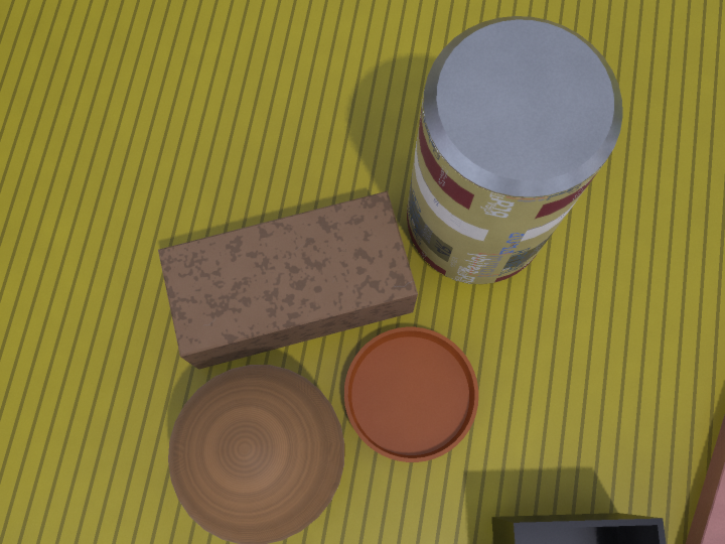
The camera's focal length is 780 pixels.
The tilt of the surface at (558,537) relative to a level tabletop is 0 degrees.
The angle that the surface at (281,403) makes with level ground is 37 degrees.
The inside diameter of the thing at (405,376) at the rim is 2 in.
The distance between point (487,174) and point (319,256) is 4 in.
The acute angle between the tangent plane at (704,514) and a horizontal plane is 89 degrees.
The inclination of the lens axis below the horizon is 75 degrees.
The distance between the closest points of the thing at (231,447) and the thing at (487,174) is 3 in.
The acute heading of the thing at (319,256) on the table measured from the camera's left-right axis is 15 degrees.
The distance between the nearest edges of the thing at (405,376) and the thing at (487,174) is 1 in.
